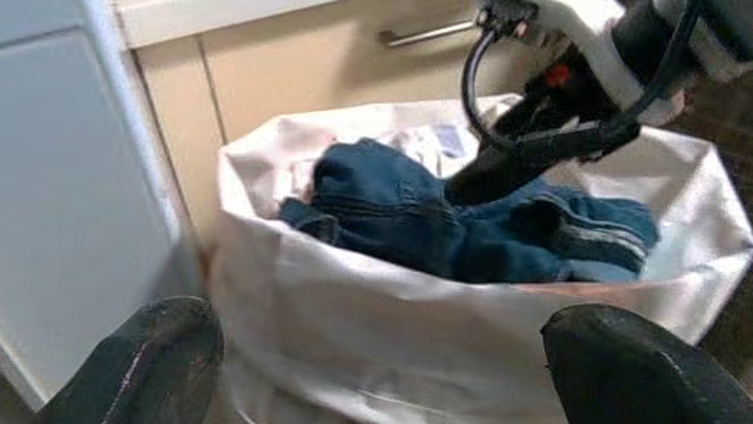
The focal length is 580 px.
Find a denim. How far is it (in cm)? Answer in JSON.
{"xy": [378, 206], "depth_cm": 39.4}
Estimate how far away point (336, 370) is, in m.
0.360
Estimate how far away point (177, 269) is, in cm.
42.0
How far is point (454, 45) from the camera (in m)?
0.638
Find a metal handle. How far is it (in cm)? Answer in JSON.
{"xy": [388, 38], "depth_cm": 60.2}
